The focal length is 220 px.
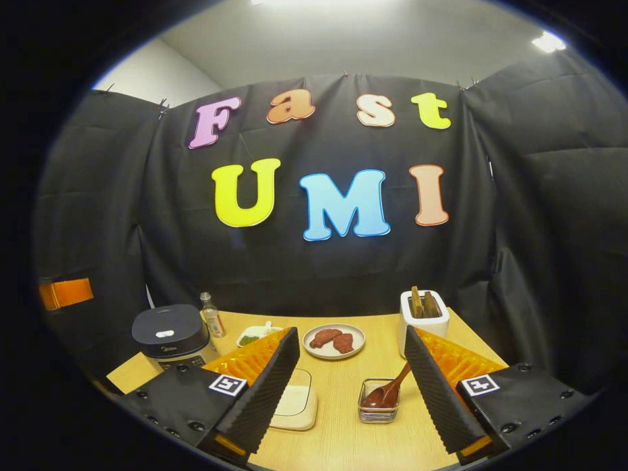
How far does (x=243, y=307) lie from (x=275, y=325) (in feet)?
0.761

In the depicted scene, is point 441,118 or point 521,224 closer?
point 521,224

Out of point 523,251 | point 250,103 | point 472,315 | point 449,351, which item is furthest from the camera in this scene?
point 250,103

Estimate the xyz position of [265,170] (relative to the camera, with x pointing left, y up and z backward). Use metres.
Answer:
(0.220, 0.318, -0.888)

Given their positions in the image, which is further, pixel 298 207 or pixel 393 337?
pixel 298 207

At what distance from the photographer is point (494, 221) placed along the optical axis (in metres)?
0.776

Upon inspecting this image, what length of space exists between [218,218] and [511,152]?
1392 mm

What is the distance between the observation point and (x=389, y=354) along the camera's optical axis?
0.504 meters

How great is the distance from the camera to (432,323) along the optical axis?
42.5cm

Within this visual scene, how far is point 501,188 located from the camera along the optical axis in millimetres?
716

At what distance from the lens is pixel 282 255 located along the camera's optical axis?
895 mm

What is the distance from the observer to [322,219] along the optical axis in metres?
0.872

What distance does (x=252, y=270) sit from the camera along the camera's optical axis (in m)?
0.914

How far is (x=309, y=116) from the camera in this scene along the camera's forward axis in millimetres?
866

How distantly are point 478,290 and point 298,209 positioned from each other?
0.952 m

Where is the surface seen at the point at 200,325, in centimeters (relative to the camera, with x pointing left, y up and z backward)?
(30.7, -25.3, -46.1)

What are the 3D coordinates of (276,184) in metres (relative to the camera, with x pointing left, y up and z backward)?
(0.163, 0.243, -0.887)

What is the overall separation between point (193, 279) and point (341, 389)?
893mm

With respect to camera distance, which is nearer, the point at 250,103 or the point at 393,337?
the point at 393,337

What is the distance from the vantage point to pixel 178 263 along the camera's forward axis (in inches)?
37.74

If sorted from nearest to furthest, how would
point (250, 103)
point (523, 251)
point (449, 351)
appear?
point (449, 351) → point (523, 251) → point (250, 103)

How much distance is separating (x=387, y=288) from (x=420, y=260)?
0.202 meters

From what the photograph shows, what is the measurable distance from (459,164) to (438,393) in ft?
3.660
